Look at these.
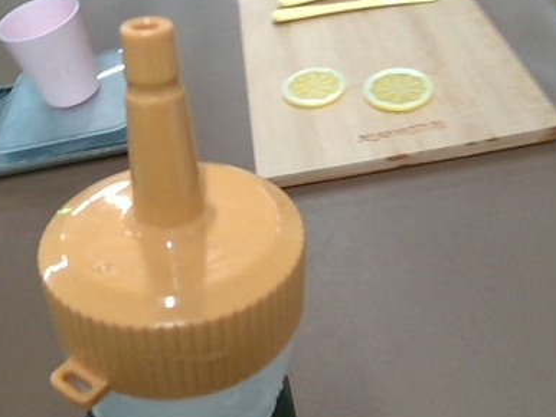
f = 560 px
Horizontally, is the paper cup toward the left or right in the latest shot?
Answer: left
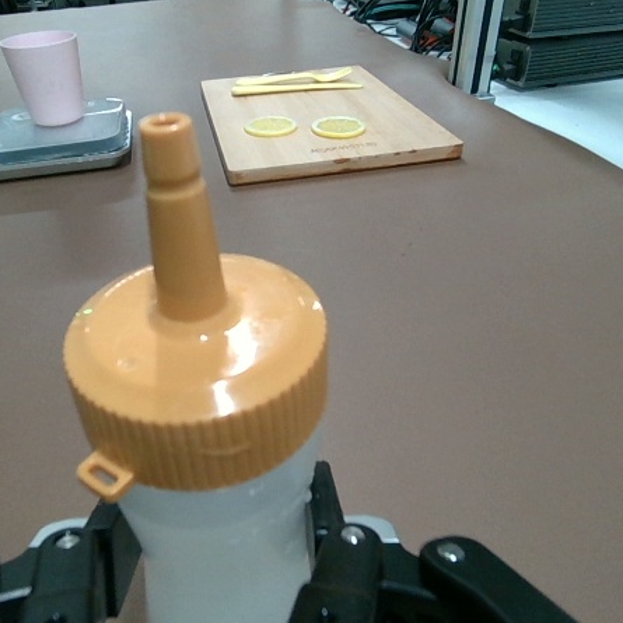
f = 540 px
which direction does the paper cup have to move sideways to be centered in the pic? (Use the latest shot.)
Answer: right
